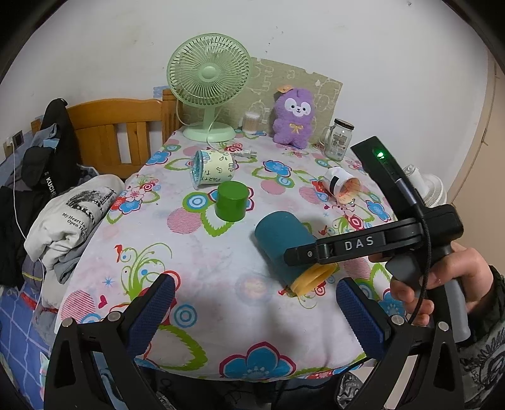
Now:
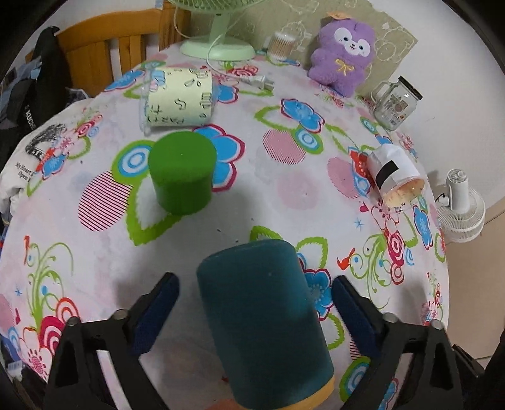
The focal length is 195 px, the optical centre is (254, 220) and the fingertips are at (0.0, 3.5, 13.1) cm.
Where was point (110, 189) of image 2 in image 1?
[187, 215]
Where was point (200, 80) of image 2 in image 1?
[226, 156]
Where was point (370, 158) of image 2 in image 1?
[323, 181]
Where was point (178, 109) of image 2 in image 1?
[218, 172]
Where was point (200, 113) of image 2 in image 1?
[228, 174]
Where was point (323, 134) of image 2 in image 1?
[292, 176]
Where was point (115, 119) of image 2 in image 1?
[168, 181]
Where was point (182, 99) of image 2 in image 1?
[219, 167]
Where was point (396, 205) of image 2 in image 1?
[349, 201]
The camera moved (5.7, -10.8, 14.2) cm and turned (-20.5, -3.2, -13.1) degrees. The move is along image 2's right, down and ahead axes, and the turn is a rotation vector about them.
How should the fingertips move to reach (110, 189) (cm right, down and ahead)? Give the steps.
In image 1: (187, 215)
Lens distortion: too large to triangulate
Estimated depth ≈ 14.2 cm
Right of the camera ≈ -13.3 cm
Down from the camera ≈ -2.9 cm
Offset = (right, down, depth) − fingertips = (-13.3, -2.9, 14.2) − (0.0, 3.5, 13.1) = (-13.3, -6.4, 1.1) cm
Is that point where the fingertips would close? no
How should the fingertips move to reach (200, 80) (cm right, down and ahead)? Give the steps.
In image 1: (226, 156)
Lens distortion: too large to triangulate
Estimated depth ≈ 14.2 cm
Right of the camera ≈ -5.0 cm
Down from the camera ≈ -13.0 cm
Offset = (right, down, depth) − fingertips = (-5.0, -13.0, 14.2) − (0.0, 3.5, 13.1) = (-5.0, -16.5, 1.1) cm
Is that point where the fingertips would close? no
